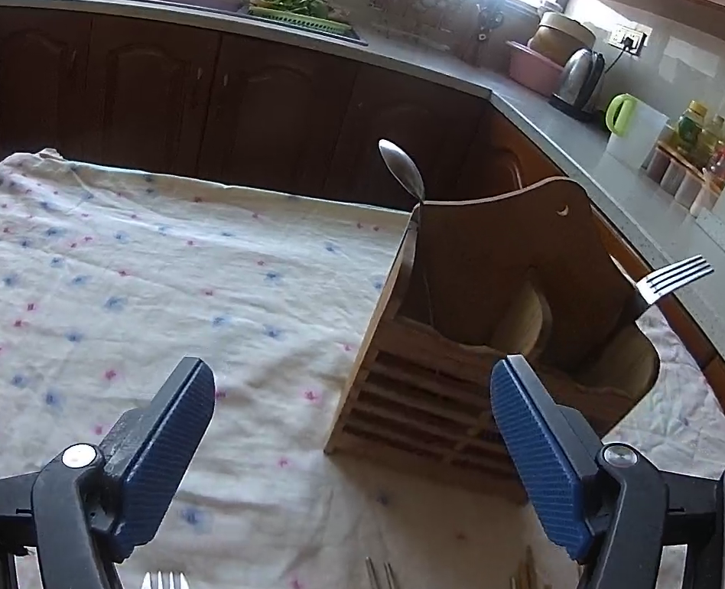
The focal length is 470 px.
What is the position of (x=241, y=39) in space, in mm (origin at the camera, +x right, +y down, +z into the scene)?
(-291, -606, 987)

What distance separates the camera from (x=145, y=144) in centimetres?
112.5

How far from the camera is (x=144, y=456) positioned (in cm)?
7.7

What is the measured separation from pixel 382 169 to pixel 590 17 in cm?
115.4

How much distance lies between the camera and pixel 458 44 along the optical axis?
142.2 cm

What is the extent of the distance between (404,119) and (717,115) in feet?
2.945

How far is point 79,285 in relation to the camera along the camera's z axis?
11.93 inches

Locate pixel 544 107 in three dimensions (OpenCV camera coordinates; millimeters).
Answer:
(537, -530, 1224)

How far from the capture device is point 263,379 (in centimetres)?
30.2

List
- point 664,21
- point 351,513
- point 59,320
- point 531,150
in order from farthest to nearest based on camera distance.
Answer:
point 664,21 > point 531,150 > point 59,320 > point 351,513

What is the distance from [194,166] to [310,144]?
1.068 feet

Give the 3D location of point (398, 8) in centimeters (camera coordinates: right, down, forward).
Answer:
(12.3, -90.7, 131.1)

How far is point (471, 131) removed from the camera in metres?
1.216

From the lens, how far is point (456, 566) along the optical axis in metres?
0.238

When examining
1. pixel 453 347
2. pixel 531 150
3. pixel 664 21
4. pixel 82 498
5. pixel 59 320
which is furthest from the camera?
pixel 664 21

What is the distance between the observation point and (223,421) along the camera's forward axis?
26.9 centimetres

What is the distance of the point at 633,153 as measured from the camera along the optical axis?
983mm

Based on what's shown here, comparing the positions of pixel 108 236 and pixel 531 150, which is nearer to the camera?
pixel 108 236

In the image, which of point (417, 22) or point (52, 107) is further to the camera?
point (417, 22)

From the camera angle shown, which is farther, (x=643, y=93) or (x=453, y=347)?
(x=643, y=93)

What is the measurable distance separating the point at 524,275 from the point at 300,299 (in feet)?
0.609

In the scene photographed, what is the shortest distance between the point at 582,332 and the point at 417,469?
0.127m

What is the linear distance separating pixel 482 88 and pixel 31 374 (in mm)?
1200
